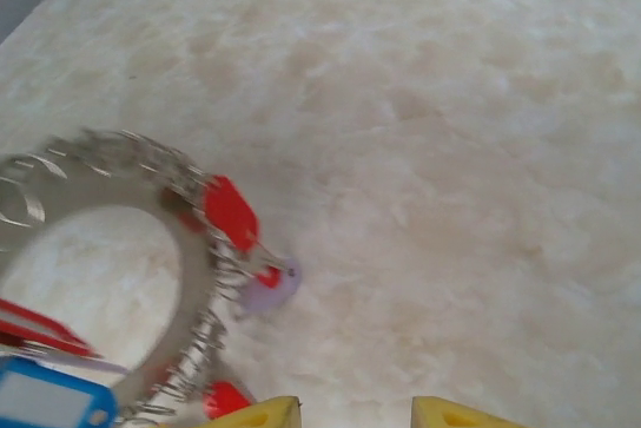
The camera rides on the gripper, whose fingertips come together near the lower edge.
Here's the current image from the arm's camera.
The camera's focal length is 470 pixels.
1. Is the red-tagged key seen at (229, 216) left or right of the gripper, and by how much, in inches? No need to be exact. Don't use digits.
left: two inches
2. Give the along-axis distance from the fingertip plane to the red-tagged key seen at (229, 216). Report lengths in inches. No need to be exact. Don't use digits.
five inches
